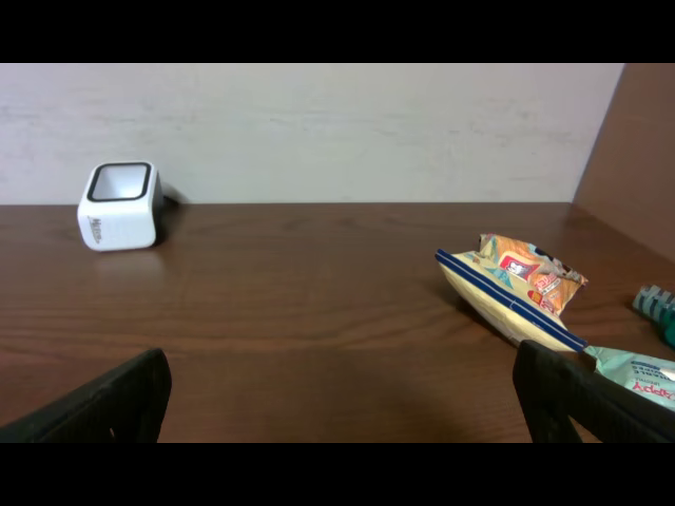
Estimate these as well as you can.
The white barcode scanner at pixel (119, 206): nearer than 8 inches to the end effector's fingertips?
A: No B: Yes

A: No

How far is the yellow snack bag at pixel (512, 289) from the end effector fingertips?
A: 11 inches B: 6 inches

A: 11 inches

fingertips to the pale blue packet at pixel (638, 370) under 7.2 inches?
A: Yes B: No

B: No

